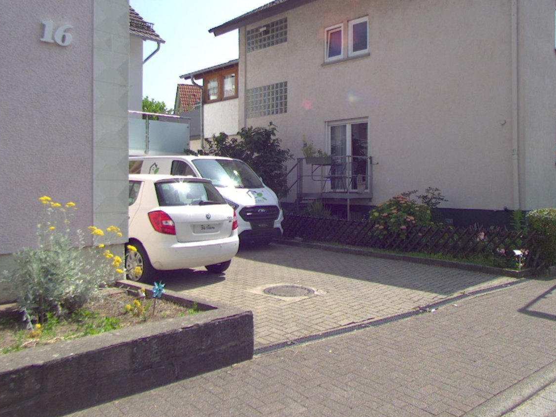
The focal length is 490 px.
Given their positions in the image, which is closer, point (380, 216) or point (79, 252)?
point (79, 252)

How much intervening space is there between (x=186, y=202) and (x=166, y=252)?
0.87 meters

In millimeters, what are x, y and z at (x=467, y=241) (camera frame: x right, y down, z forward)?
(3287, 552, 8623)

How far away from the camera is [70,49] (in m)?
4.81

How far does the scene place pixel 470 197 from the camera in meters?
11.5

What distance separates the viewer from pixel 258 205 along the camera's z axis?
9.83m

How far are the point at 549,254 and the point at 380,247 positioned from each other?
3.00 meters

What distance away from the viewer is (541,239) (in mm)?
8009

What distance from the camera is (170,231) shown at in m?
6.49

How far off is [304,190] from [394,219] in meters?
5.89

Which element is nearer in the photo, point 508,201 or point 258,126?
point 508,201

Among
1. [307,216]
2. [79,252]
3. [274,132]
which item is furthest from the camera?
[274,132]

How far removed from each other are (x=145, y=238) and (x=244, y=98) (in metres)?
11.3

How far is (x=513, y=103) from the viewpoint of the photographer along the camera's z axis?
10.7 meters

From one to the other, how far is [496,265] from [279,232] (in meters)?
4.17

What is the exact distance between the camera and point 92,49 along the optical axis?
4.97m

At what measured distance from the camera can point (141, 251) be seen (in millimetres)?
6571

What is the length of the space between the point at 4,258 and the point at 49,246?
43 centimetres

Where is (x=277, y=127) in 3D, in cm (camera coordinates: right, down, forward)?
(-3, -256, 1593)

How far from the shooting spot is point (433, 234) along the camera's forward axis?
11.2m

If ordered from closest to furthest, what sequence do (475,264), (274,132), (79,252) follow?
1. (79,252)
2. (475,264)
3. (274,132)

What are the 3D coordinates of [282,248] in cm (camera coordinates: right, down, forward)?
(8, 81, 1025)

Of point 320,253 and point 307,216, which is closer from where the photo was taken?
point 320,253
